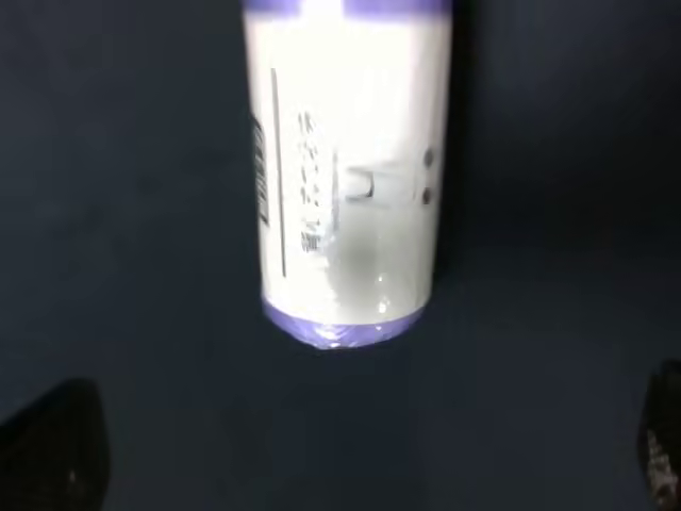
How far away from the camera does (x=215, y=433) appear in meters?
0.319

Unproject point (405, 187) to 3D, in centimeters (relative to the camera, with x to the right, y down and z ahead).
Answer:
(2.1, -2.1, 20.7)

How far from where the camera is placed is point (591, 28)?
247mm

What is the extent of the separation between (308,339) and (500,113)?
0.387 feet

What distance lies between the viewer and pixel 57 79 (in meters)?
0.249

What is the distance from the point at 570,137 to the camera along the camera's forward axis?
262 millimetres

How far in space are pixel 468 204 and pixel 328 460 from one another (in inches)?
5.80

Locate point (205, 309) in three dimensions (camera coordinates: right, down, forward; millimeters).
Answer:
(-60, 26, 292)

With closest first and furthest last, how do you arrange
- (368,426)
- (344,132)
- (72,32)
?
1. (344,132)
2. (72,32)
3. (368,426)

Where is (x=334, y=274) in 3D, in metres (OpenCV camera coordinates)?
(-0.002, 0.007, 0.217)

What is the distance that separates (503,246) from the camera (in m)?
0.280

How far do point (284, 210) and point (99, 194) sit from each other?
102mm

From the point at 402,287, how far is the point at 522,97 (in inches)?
3.72

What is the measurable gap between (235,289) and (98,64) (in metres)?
0.106

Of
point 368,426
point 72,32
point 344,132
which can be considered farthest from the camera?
point 368,426

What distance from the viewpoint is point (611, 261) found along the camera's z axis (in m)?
0.283

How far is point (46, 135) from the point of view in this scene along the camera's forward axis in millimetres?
259

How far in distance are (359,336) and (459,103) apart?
102 mm

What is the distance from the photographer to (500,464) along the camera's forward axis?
1.081 feet

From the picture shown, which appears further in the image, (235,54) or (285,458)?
(285,458)

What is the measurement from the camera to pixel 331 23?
17.8 cm

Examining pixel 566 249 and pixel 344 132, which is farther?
pixel 566 249

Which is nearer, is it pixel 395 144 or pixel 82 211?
pixel 395 144
